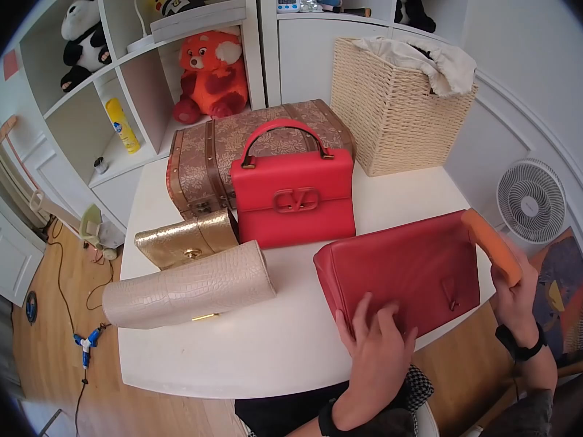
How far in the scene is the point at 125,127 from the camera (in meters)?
0.548

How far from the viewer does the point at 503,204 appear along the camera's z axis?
0.588 metres

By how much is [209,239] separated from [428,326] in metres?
0.377

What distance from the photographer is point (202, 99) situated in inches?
24.43

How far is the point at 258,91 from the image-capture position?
541mm

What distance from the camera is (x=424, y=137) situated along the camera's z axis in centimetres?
44.5

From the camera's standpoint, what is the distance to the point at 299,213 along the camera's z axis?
0.363 m

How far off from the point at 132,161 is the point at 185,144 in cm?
35.7

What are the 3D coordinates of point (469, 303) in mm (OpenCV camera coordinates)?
(316, 154, 281)

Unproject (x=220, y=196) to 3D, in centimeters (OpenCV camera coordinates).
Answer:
(-13.3, -4.1, 40.4)

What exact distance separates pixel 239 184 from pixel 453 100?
0.500m

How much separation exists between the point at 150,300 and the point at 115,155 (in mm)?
741

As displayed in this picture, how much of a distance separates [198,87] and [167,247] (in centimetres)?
55.2

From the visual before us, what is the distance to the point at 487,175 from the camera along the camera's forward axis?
1336 millimetres

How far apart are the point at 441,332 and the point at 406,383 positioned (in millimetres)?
224

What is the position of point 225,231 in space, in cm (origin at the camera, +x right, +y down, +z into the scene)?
(-9.9, 2.0, 32.4)

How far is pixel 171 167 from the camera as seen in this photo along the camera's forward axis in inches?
14.59

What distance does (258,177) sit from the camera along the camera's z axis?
0.318 metres
